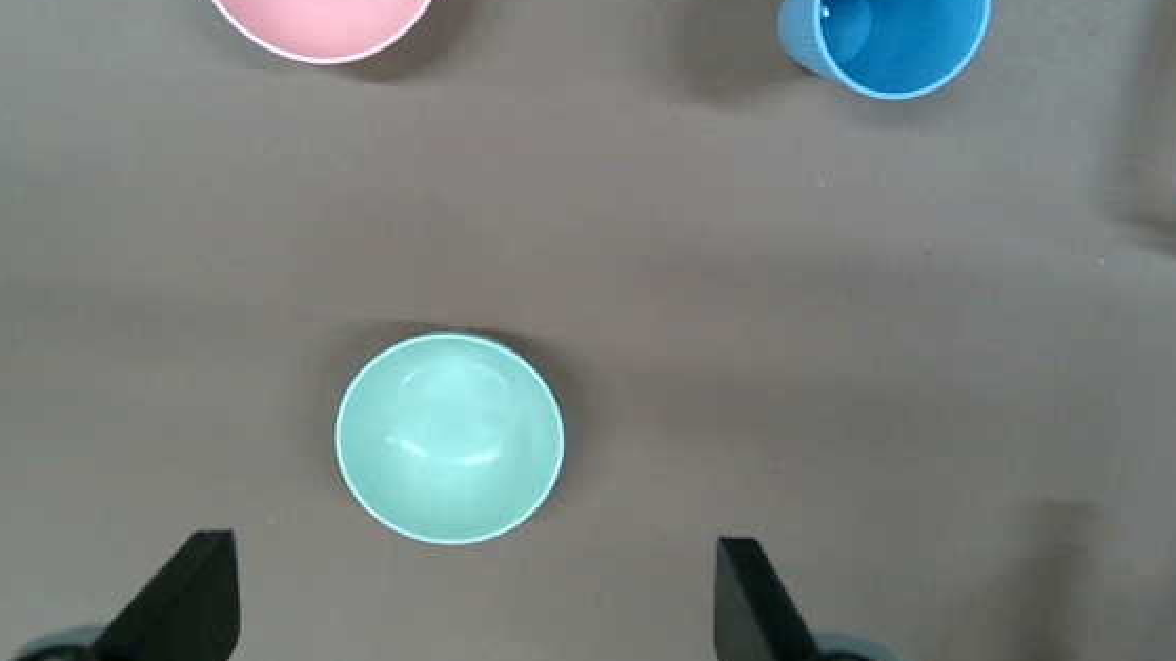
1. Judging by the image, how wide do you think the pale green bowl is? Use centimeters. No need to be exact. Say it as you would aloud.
fourteen centimetres
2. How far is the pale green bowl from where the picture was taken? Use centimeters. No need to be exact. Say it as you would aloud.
fifty-three centimetres
